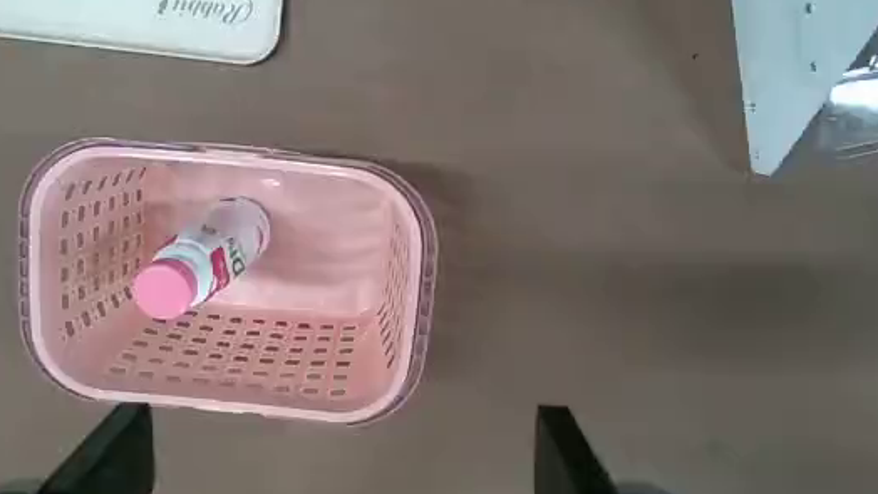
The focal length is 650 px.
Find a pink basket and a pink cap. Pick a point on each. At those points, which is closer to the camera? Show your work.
Pink basket: pixel (319, 335), depth ≈ 60.8 cm
Pink cap: pixel (166, 287), depth ≈ 43.2 cm
Comparison: 43.2 < 60.8
Closer: pink cap
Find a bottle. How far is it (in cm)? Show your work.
Location: (210, 253)
Edge pixels: (179, 233), (225, 286)
Size in pixels = √((225 - 179)² + (286 - 233)²) = 70 px
Physical size ≈ 5.2 cm
Distance from the camera = focal length × physical size / size in pixels = 650 × 5.2 / 70 = 48.3 cm
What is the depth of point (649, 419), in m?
0.66
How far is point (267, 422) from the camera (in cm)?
67.2
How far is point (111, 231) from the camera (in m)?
0.57
